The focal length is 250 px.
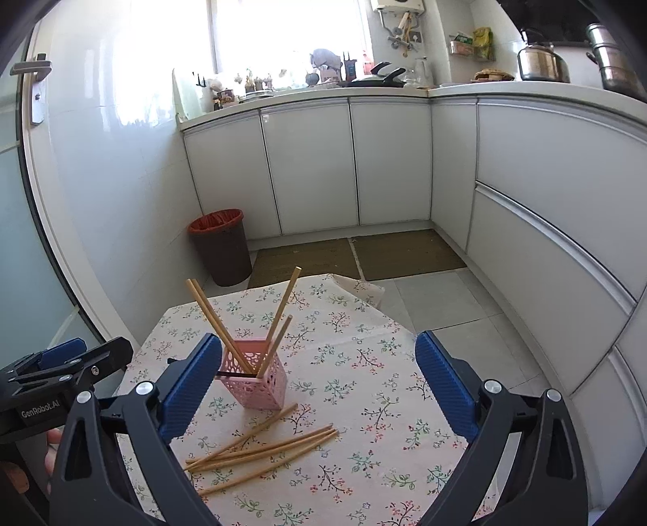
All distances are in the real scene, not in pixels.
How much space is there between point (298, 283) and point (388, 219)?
82.9cm

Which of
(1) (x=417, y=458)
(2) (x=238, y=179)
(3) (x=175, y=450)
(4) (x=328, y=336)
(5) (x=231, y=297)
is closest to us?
(1) (x=417, y=458)

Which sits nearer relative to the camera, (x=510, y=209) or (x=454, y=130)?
(x=510, y=209)

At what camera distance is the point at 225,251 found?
100.5 centimetres

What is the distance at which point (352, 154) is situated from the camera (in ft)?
3.468

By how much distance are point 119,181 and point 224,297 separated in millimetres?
527

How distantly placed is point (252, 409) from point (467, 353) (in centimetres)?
63.8

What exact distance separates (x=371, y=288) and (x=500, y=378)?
489 mm

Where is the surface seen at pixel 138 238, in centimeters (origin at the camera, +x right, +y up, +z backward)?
(-60.7, 9.8, -67.6)

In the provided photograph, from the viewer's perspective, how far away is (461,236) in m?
0.953

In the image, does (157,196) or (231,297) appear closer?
(231,297)

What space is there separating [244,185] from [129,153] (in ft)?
1.953

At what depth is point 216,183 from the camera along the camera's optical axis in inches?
43.19

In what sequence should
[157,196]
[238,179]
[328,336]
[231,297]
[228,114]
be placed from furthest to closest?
1. [238,179]
2. [228,114]
3. [157,196]
4. [231,297]
5. [328,336]

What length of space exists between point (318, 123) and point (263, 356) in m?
0.994

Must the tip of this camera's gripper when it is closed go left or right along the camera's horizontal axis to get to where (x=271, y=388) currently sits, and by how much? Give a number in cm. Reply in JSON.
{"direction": "left", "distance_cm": 6.6}

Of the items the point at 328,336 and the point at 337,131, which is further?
the point at 337,131

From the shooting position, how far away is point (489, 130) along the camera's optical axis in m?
0.585

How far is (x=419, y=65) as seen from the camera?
1.086m

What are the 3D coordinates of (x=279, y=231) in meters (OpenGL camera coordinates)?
(-0.204, 0.183, -1.268)

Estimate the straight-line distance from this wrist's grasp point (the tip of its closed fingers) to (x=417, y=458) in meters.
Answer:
0.280

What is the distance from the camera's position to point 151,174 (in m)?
0.741

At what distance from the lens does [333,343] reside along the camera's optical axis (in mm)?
447

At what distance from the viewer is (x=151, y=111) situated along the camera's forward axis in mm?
673

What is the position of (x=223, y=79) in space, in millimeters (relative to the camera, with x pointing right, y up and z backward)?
(-633, 1241, -1219)

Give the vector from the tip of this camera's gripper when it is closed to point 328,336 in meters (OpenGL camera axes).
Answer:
(0.017, -0.096, -0.336)

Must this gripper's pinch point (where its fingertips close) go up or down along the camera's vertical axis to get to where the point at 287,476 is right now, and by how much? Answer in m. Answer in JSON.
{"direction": "down", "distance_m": 0.244}
